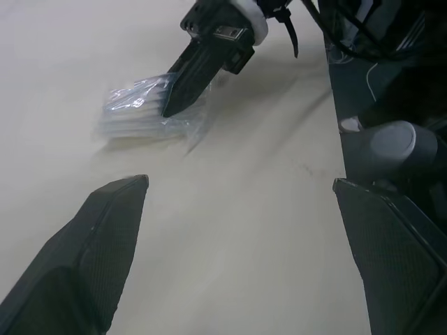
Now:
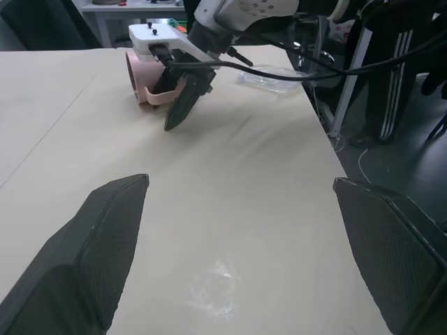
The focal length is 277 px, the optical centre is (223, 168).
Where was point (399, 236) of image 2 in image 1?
on the gripper
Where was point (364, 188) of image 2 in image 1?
on the gripper
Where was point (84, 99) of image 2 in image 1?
out of view
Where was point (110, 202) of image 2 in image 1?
on the gripper
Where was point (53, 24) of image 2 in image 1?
out of view
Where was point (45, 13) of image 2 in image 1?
out of view
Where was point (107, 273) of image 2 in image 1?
on the gripper
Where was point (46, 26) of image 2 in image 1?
out of view
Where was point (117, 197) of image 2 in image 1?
on the gripper
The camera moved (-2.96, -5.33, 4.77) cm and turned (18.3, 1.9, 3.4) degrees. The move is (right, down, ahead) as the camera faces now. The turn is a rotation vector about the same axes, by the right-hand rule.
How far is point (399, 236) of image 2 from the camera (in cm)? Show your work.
Match in image 1: it moves with the camera, so can't triangulate
Depth ≈ 6.7 cm
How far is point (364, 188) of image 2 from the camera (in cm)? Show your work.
Match in image 1: it moves with the camera, so can't triangulate
Depth ≈ 8.5 cm
